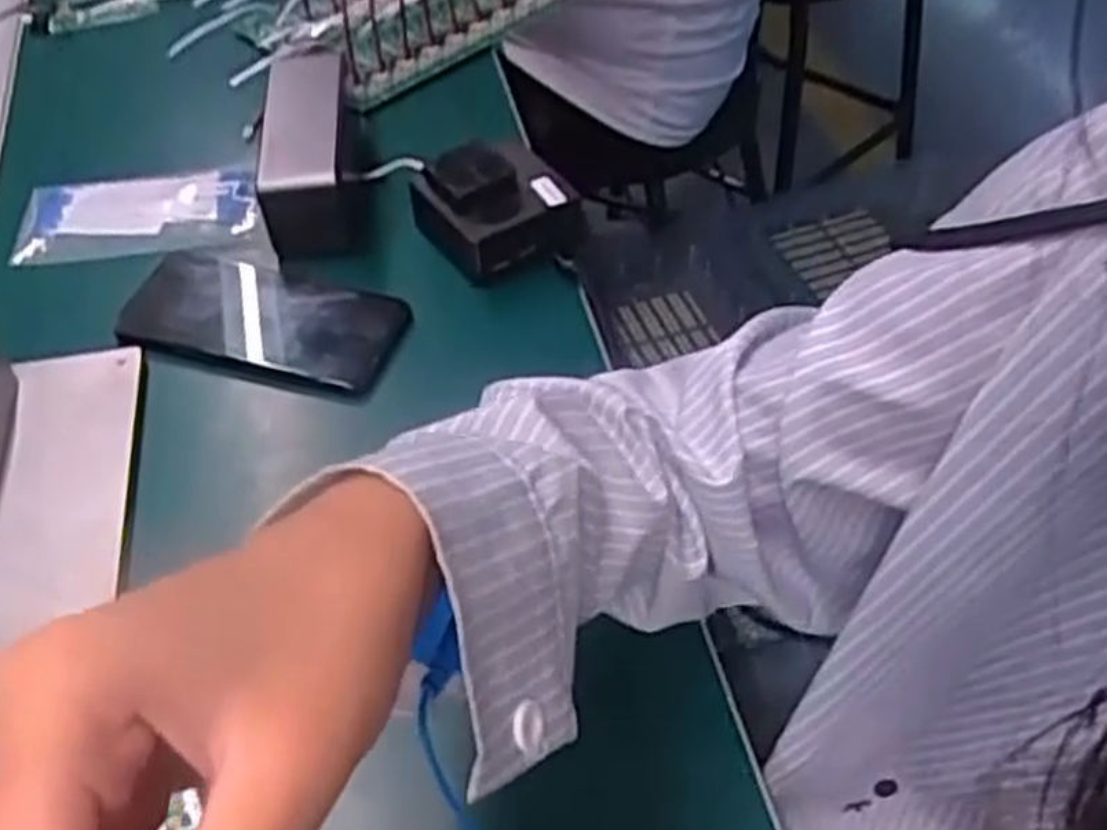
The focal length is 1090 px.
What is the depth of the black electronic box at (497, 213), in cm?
61.0
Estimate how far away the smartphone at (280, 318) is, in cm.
59.1
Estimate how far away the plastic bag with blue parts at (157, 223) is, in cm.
66.1
